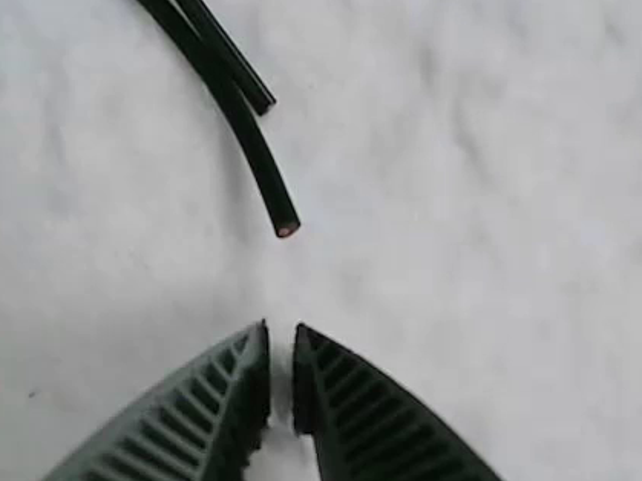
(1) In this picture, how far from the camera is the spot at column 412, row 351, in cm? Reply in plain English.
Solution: Depth: 16.4 centimetres.
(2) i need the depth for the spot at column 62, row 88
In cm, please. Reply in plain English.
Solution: It's about 16.2 centimetres away.
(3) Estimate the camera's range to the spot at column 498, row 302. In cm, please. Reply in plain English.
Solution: 16.5 centimetres or so.
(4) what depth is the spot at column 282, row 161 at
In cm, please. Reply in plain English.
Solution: Looks like 16.5 centimetres.
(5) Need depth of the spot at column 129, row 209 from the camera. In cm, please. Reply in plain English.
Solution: The spot at column 129, row 209 sits about 16.1 centimetres away.
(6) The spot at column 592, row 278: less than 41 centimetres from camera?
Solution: yes
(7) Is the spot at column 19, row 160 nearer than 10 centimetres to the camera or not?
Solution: no
